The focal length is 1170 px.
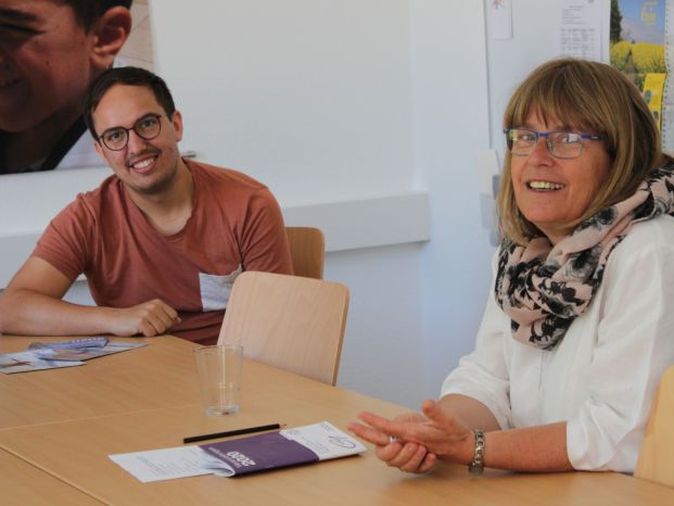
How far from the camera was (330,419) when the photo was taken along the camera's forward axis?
2001 millimetres

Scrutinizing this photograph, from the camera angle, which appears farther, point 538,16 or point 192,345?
point 538,16

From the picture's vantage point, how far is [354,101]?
4.88 meters

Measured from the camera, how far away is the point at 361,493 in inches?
62.6

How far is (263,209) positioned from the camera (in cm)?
320

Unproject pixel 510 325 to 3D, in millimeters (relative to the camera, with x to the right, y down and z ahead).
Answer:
(315, 131, 2108)

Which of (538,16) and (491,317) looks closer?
(491,317)

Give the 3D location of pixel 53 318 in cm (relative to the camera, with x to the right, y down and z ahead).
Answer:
(-72, 17, 300)

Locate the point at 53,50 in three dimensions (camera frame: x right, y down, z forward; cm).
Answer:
(-103, -74, 428)

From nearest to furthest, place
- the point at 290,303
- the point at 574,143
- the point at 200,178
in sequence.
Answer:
the point at 574,143 < the point at 290,303 < the point at 200,178

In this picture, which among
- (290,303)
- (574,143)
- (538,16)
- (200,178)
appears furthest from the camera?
(538,16)

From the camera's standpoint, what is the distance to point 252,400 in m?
2.19

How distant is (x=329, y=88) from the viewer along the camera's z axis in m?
4.82

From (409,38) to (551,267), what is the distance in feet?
10.3

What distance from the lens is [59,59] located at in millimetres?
4291

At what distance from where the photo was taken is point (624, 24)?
11.7 ft

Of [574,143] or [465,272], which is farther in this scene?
[465,272]

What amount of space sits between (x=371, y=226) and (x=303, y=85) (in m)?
0.64

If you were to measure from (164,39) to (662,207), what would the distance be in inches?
117

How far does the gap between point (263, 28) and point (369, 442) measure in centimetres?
317

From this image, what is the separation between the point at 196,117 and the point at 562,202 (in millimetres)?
2785

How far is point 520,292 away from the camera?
2007 mm

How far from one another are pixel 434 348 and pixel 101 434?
10.3 feet
